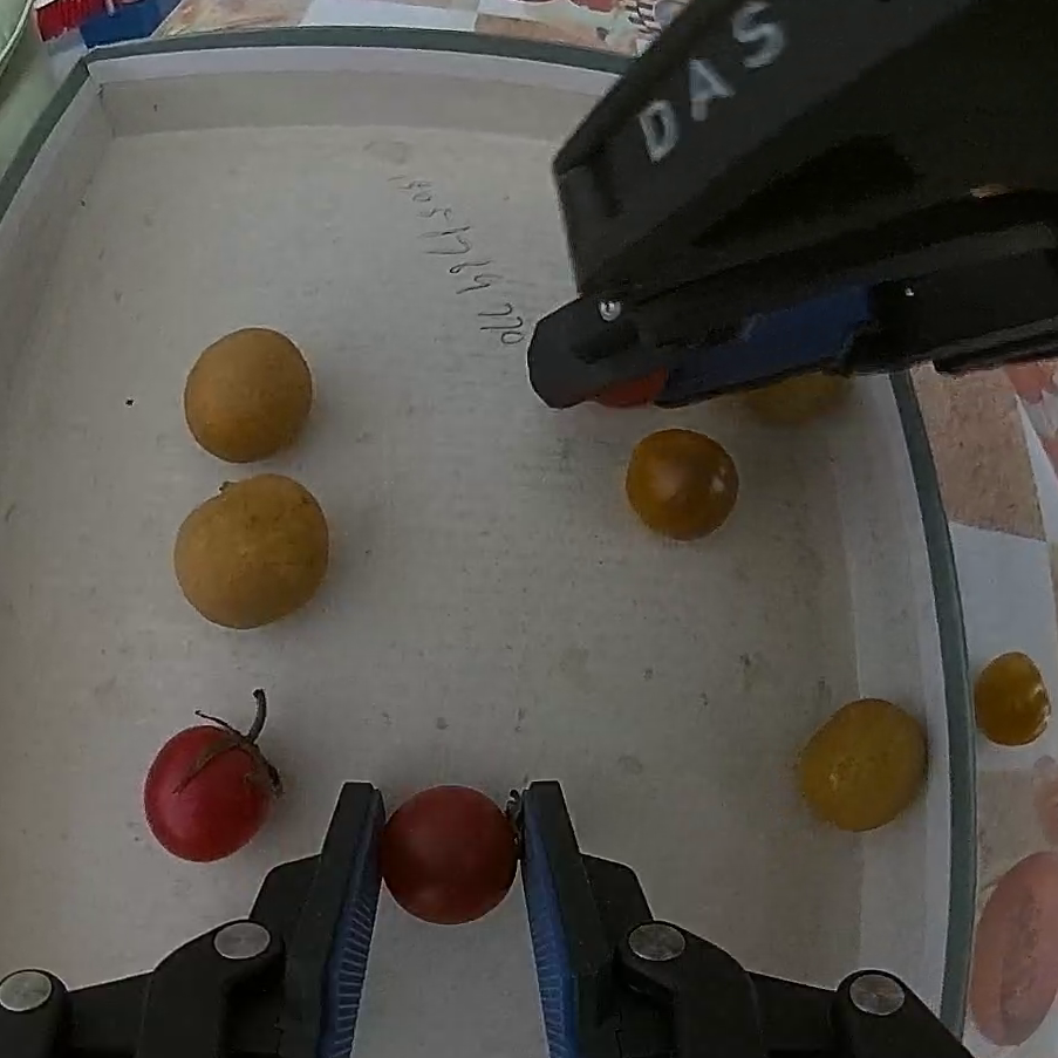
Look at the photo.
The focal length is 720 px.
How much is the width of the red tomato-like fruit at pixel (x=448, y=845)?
Approximately 2.2 cm.

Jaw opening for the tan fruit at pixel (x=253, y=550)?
Approximately 2.8 cm.

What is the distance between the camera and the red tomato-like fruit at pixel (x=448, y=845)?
Approximately 11.0 cm.

